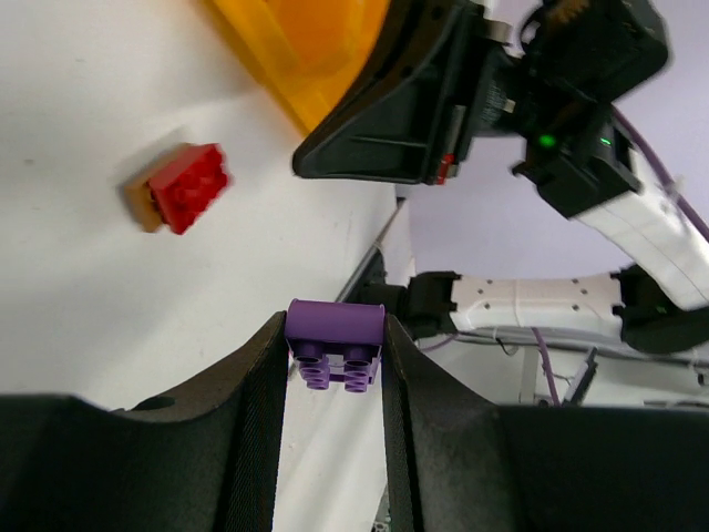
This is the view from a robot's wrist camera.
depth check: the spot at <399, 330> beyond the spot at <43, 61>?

No

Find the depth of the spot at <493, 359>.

1036 millimeters

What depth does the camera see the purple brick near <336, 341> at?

133 millimeters

